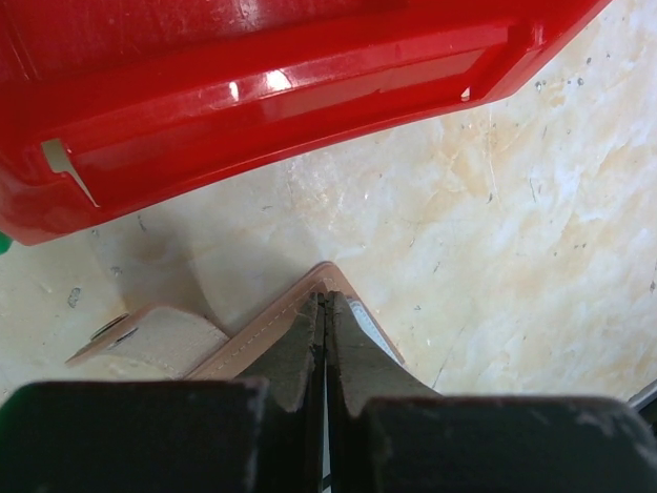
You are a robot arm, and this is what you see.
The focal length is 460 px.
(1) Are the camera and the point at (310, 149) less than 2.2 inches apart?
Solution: no
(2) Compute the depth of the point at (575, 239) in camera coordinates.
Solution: 8.0 inches
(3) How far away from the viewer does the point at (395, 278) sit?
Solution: 6.6 inches
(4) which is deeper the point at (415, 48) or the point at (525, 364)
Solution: the point at (525, 364)
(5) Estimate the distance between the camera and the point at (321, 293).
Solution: 5.8 inches
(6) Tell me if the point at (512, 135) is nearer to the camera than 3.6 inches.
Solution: no
